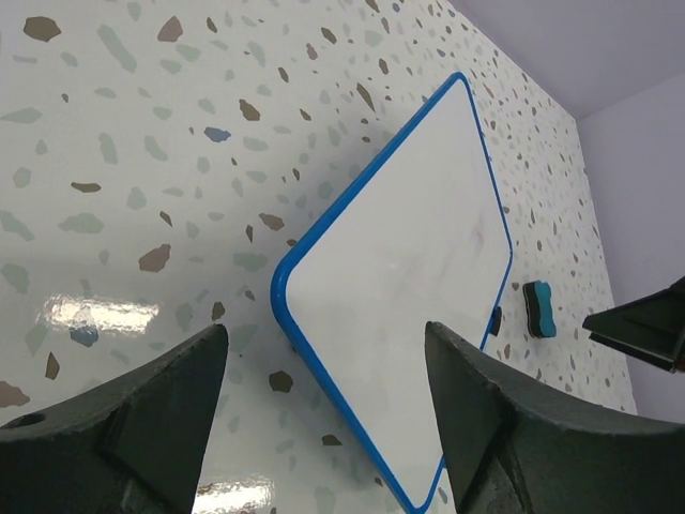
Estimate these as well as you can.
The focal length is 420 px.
(1) What's the approach-axis offset to the whiteboard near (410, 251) from the fingertips?
Solution: 104 mm
(2) Which way to the whiteboard from the tool tip, left or right?
Solution: right
